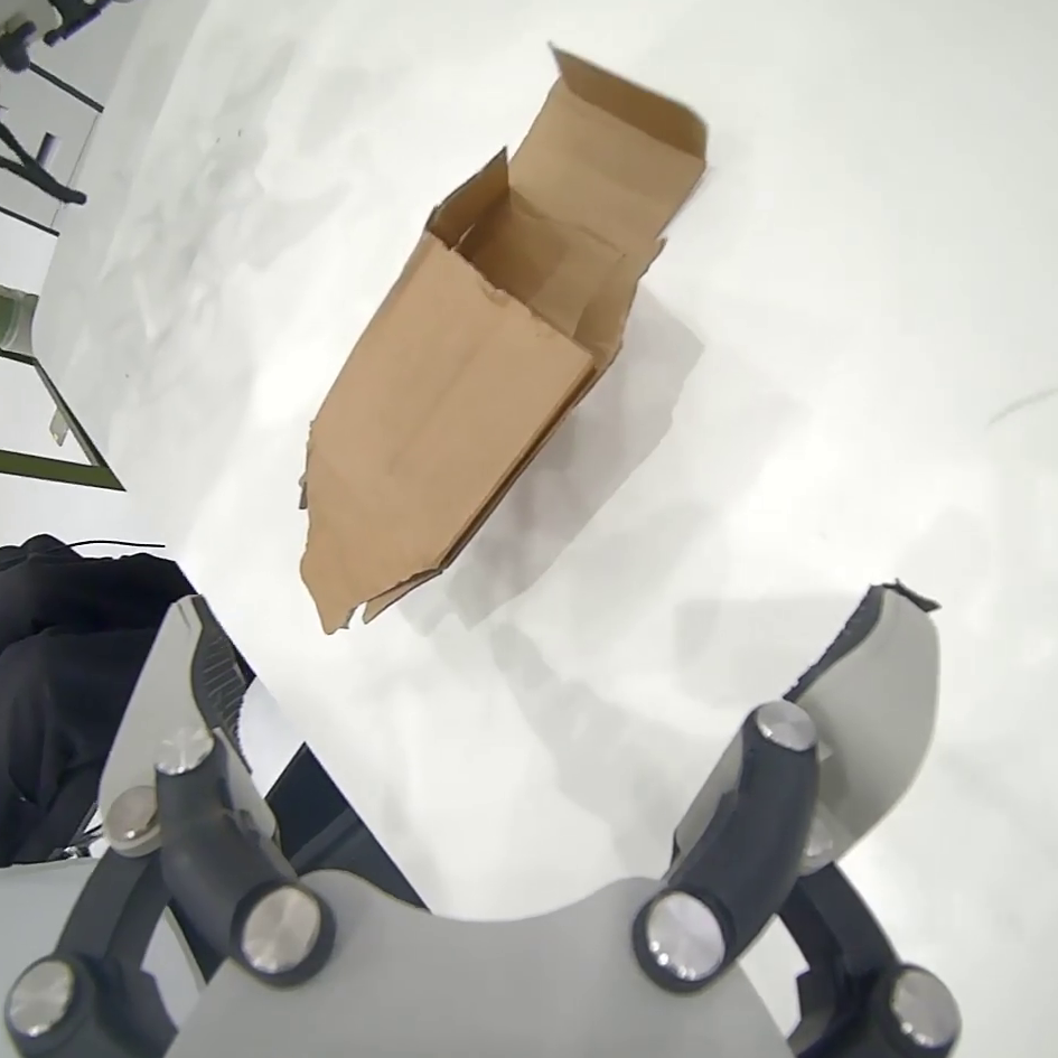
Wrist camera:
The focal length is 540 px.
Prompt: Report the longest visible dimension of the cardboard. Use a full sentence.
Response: The longest measurement of the cardboard is around 238mm.

